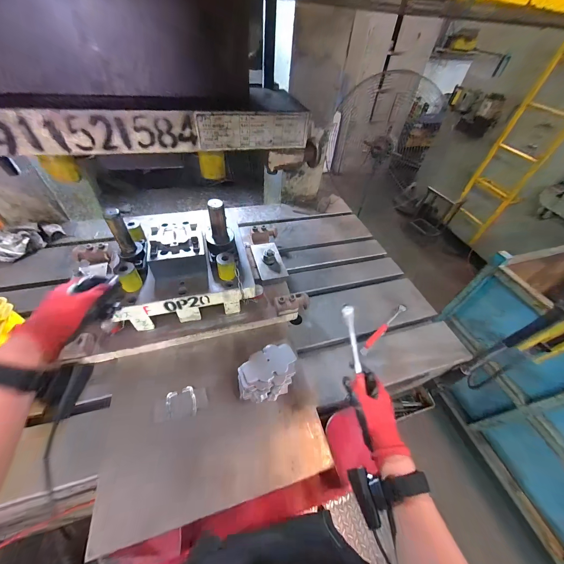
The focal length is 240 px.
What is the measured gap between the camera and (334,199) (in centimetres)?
121.6

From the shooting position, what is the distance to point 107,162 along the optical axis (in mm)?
1366

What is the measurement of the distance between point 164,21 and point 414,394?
1.10m

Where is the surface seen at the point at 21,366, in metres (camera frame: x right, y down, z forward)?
(-0.300, 0.098, 0.278)

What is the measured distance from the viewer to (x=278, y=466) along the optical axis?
472 millimetres

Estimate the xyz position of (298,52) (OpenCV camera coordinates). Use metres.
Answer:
(0.056, -0.799, 0.839)

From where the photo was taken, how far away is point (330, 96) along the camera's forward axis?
3.056 ft

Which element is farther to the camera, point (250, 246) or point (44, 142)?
point (250, 246)

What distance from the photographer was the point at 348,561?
0.800 ft

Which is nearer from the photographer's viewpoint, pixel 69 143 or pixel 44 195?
pixel 69 143

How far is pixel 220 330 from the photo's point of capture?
2.061 ft

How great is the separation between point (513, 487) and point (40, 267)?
10.033 feet

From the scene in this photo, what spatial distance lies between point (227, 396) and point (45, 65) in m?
0.59

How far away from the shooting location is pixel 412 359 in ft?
2.56

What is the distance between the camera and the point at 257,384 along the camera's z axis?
1.577 ft

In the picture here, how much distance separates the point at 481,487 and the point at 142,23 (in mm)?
2927

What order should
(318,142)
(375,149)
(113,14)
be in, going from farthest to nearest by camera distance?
(375,149)
(318,142)
(113,14)

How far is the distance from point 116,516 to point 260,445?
0.26 metres

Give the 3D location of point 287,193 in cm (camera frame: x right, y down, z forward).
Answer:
(2.7, -40.9, 111.6)

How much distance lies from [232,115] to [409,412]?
1019 millimetres

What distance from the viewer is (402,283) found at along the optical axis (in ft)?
2.81

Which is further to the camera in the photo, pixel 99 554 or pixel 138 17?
pixel 99 554

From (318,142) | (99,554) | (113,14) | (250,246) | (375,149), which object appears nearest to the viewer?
(113,14)
